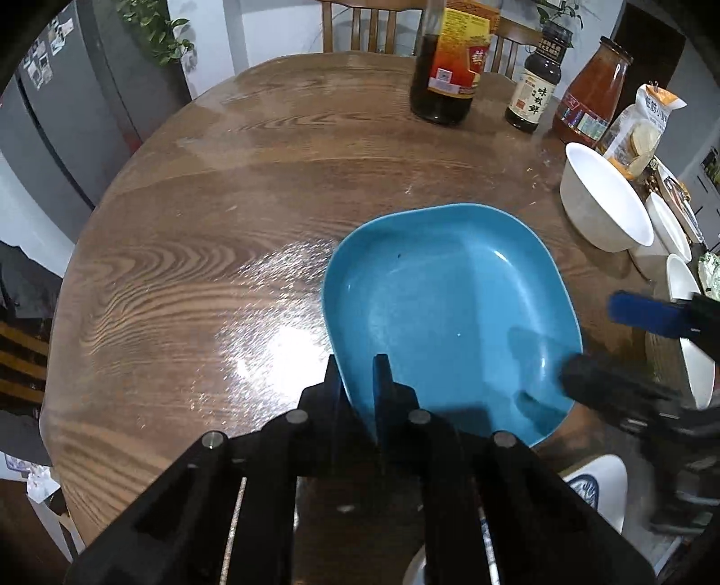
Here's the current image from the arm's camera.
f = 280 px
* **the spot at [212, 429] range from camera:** 11 centimetres.
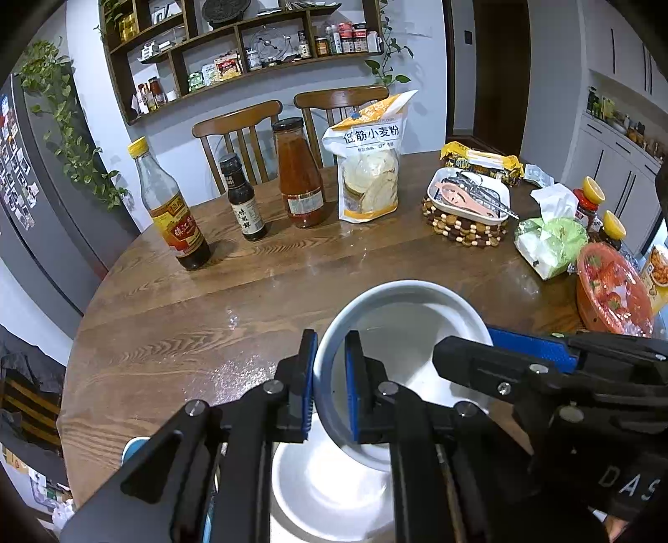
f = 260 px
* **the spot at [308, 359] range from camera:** 9 centimetres.
